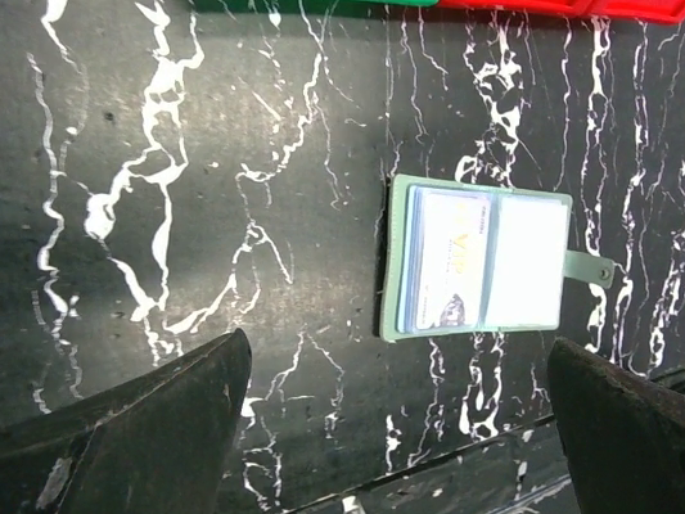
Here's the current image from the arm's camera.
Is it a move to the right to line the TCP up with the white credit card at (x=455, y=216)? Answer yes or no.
yes
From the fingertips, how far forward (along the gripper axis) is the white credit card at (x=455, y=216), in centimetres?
Estimated 15.9 cm.
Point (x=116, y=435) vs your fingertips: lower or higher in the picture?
Point (x=116, y=435) is lower in the picture.
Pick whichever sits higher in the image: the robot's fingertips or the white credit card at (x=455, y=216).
In the image, the white credit card at (x=455, y=216) appears higher than the robot's fingertips.
